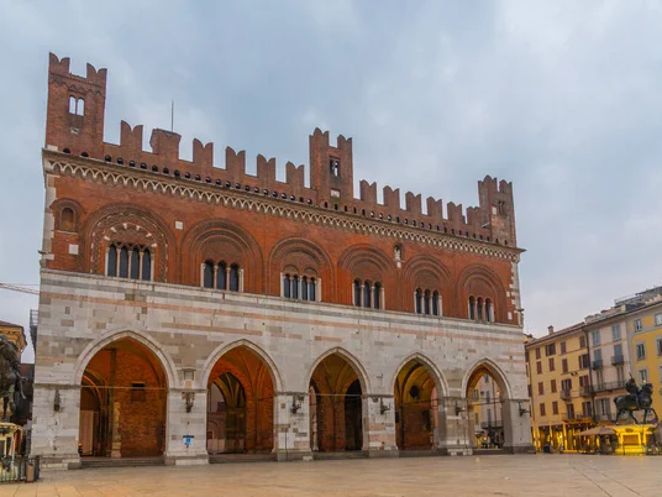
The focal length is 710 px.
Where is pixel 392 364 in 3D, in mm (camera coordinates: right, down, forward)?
(2702, 5104, 31603)

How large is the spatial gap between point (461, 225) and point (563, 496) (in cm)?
2566

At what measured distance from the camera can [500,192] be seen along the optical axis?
3852cm

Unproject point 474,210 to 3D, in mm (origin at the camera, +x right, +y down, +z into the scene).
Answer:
(7457, -1952, 37097)

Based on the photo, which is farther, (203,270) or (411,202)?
(411,202)

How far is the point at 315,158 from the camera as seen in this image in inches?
1274

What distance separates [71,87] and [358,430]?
2145cm

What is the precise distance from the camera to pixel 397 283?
33215 millimetres

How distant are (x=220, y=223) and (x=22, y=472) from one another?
13460 mm

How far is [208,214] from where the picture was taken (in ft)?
93.6

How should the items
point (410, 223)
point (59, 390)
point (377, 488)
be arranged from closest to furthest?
point (377, 488) → point (59, 390) → point (410, 223)

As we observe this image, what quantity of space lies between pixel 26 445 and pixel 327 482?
547 inches

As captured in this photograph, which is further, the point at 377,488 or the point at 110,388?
the point at 110,388

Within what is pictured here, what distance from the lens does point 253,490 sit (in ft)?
44.5

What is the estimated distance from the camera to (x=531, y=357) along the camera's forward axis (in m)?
62.1

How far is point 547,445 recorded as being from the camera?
42.5 metres

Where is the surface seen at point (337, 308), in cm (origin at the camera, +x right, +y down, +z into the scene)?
(29, 257, 3069)

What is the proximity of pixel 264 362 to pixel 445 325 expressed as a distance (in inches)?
381

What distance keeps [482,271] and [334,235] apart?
9037mm

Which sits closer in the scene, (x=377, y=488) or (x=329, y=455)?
(x=377, y=488)

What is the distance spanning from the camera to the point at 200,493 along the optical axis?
41.8ft

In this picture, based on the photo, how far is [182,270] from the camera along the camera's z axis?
1076 inches

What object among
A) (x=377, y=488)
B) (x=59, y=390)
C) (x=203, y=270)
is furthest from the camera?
(x=203, y=270)
